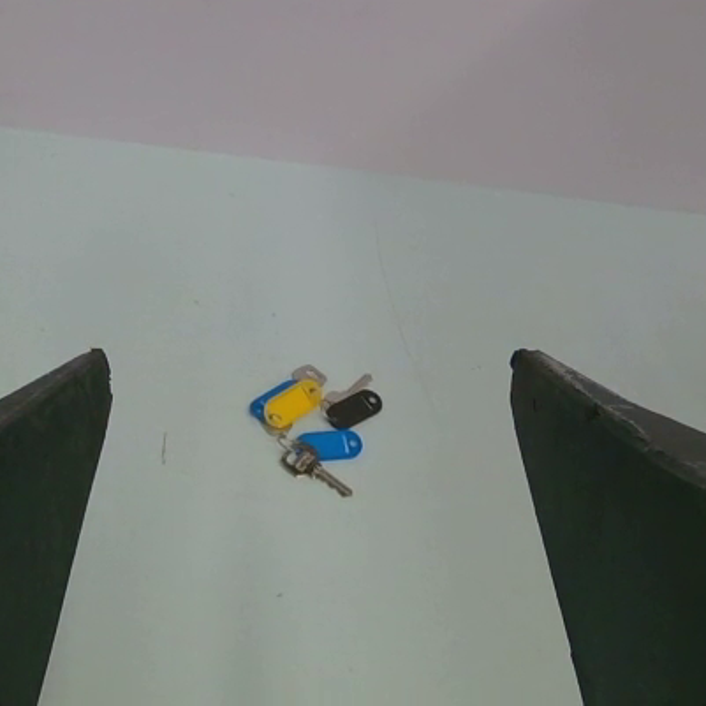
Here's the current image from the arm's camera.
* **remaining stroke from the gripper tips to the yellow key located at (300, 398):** 17.7 centimeters.
